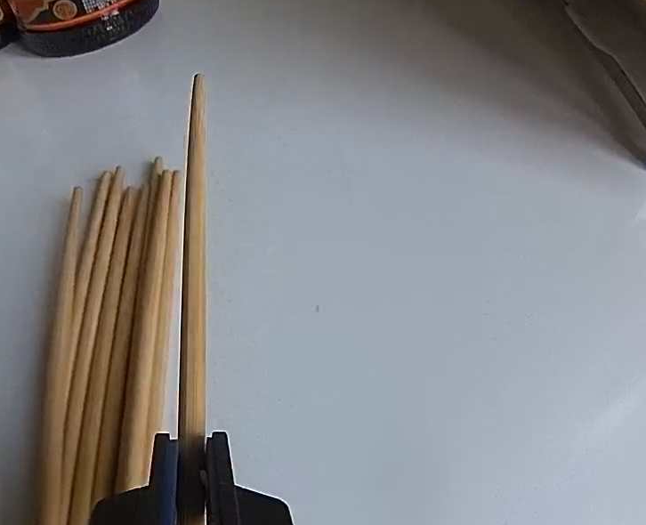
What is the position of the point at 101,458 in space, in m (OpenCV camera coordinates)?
(-0.072, 0.066, 0.163)

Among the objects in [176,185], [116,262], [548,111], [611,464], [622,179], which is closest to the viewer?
[611,464]

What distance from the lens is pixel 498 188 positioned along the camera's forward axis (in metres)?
0.25

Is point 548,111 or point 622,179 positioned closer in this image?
point 622,179

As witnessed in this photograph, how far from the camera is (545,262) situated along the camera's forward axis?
226 millimetres

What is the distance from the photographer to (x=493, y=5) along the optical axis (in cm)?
36.1

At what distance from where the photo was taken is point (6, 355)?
7.46 inches

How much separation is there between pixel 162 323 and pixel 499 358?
0.419 ft

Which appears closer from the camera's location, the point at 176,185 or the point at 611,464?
the point at 611,464

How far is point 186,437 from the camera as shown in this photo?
0.12 meters

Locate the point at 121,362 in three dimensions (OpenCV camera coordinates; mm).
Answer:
(-72, 36, 186)

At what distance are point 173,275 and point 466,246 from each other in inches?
4.81

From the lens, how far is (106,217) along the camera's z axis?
0.23m

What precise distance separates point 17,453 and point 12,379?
0.103 ft

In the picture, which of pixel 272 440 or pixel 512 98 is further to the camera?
pixel 512 98

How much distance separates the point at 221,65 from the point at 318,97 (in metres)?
0.06

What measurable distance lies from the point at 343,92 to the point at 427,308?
136 mm

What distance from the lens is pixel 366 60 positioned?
306 millimetres

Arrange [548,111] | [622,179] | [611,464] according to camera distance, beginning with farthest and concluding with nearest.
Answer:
1. [548,111]
2. [622,179]
3. [611,464]

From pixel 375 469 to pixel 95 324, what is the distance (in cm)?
11.6

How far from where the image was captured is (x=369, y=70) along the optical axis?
0.30 metres

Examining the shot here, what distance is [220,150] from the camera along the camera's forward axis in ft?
0.85

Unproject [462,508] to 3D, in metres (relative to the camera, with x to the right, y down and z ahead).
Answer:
(0.050, 0.078, 0.166)
